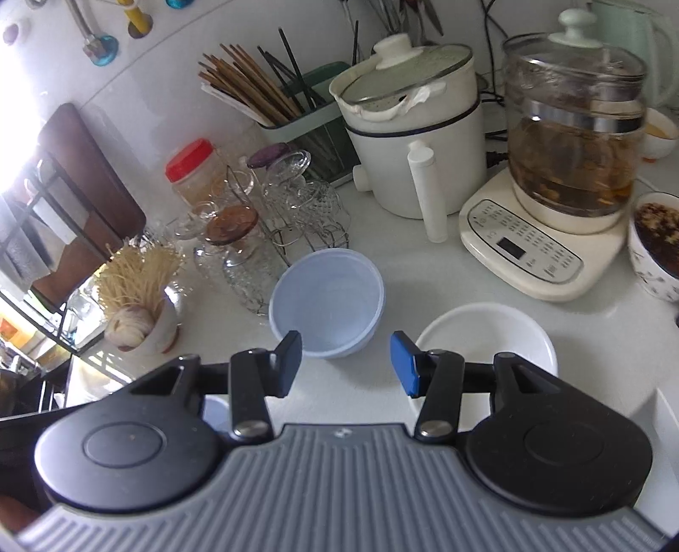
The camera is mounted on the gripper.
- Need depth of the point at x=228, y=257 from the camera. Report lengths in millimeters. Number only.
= 317
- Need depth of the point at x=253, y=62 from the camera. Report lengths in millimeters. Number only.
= 377
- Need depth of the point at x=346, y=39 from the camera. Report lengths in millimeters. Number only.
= 432
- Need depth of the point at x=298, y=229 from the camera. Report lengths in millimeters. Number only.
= 336
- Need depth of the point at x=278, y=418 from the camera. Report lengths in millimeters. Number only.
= 287
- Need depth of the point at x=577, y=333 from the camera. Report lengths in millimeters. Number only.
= 230
